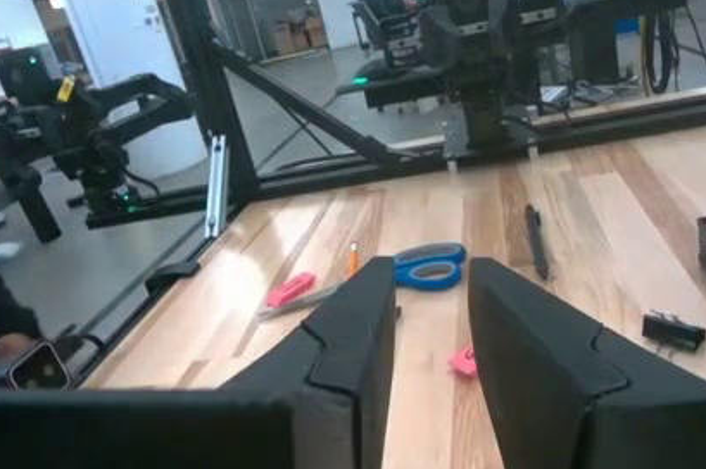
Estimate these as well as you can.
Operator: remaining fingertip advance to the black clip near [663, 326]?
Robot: The black clip near [663, 326] is 20.4 cm ahead.
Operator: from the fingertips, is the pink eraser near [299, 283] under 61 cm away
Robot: yes
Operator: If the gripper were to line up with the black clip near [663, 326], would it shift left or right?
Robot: My answer: right.
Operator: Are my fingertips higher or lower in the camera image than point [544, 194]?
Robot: In the camera image, the fingertips appear lower than point [544, 194].
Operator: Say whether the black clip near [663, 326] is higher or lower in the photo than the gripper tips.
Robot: In the photo, the black clip near [663, 326] appears lower than the gripper tips.
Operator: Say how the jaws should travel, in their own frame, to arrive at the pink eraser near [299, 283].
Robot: The gripper should go 8.7 cm left, 22.8 cm down and 37.3 cm forward.
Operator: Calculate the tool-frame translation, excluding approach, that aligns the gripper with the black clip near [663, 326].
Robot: To line the gripper up with the black clip near [663, 326] in its own frame, it should move 17.0 cm right and 15.7 cm down.
